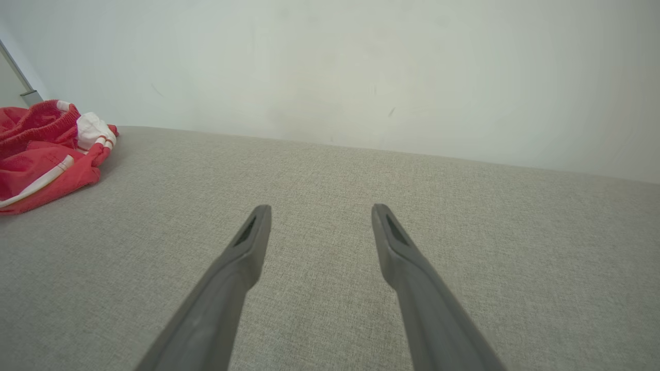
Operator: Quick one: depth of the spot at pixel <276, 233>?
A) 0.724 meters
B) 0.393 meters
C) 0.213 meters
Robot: C
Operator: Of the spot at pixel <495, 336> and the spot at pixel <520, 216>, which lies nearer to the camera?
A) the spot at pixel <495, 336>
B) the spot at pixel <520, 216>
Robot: A
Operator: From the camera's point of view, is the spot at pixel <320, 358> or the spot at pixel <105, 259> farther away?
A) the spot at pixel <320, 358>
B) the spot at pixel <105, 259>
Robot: B
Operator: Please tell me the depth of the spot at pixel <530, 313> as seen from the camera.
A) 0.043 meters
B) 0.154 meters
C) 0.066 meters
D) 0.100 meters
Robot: B
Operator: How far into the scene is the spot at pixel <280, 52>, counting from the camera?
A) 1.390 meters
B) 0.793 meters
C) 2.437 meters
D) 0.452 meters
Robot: D
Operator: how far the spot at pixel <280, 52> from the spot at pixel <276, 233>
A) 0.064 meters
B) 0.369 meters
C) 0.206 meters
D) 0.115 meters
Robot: B
